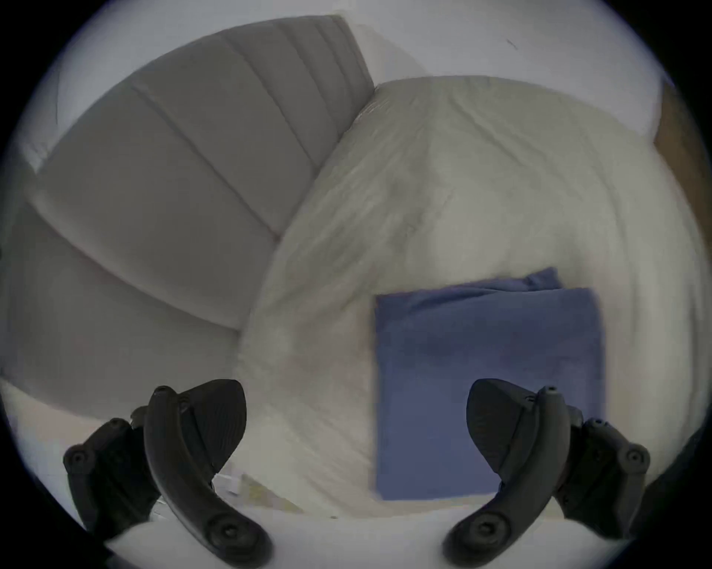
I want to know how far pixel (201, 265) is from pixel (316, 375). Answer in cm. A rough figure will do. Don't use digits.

Eighteen centimetres

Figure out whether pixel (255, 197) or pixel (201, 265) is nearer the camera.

Pixel (201, 265)

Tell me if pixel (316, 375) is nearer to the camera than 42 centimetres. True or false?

True

